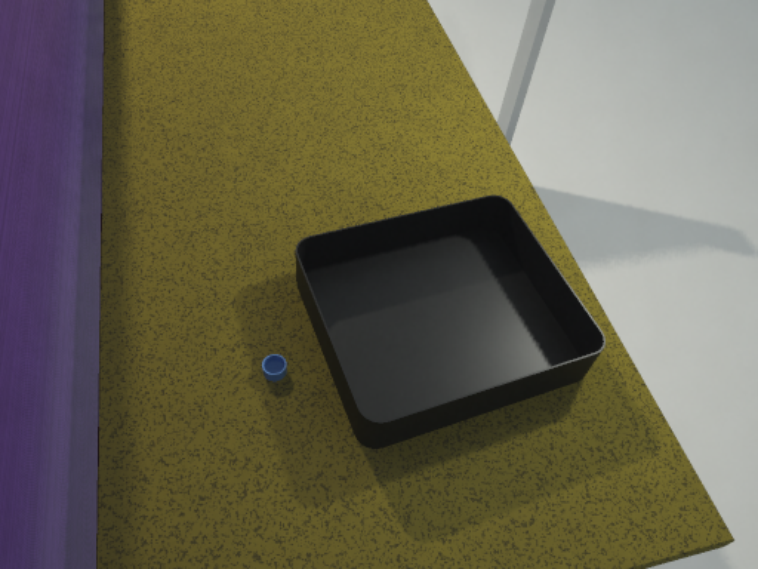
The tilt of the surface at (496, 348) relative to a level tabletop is 0°.
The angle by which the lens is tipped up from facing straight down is 38°.
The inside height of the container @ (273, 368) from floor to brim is 13 mm.
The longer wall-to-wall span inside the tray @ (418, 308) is 346 mm.
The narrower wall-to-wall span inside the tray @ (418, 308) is 303 mm.
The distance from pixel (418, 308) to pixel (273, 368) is 231 mm.
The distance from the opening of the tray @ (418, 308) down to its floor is 72 mm.
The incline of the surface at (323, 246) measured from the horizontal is 90°.
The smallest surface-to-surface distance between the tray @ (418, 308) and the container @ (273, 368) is 54 mm.
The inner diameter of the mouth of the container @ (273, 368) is 28 mm.
